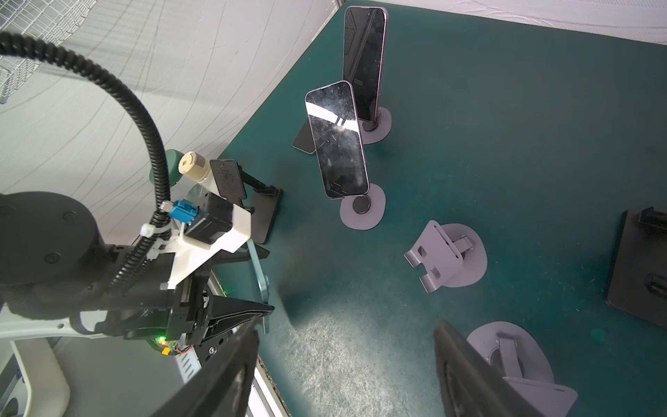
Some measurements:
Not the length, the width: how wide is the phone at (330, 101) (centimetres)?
I'd put it at 6.9 centimetres.
